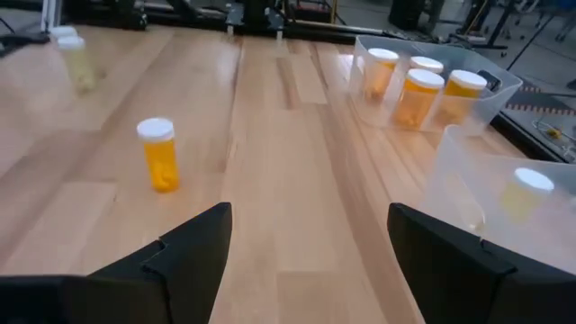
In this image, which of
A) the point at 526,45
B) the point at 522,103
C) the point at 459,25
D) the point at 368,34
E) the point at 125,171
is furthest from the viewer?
the point at 459,25

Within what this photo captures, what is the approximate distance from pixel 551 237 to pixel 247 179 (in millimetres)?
288

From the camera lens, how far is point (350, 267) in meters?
0.218

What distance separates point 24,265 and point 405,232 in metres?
0.234

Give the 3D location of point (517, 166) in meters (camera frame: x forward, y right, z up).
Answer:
(0.256, 0.204, -0.002)

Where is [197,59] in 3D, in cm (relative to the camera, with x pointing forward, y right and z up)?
(49.9, -15.3, 17.7)

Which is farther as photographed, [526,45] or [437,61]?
[526,45]

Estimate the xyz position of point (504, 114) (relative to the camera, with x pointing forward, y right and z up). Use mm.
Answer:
(431, 323, 72)

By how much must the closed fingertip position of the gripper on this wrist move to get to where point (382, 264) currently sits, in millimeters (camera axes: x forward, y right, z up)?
(116, 63, -59)

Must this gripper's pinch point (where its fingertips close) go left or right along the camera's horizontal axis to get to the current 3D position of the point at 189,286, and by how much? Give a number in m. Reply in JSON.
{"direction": "left", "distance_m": 0.034}

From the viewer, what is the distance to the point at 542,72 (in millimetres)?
2384

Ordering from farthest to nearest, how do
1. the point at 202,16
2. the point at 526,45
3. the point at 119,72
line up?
the point at 526,45
the point at 202,16
the point at 119,72

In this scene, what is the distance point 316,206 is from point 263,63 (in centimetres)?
34.4

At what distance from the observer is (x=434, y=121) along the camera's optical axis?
388mm

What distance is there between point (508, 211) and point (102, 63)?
54.1 cm

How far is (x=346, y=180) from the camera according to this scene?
0.975 feet

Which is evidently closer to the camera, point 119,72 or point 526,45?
point 119,72

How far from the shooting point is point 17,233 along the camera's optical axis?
0.206 metres

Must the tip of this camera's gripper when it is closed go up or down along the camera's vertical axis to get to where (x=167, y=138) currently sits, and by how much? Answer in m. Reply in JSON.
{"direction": "up", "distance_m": 0.038}

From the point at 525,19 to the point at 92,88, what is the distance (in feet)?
13.872

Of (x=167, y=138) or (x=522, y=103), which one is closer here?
(x=167, y=138)

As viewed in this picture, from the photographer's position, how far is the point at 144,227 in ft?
0.734

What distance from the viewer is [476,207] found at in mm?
192

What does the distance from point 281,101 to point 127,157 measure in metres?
0.214

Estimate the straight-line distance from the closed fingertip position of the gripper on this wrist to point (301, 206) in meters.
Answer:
0.153

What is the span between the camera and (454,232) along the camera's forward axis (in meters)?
0.080

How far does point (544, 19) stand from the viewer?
10.113ft
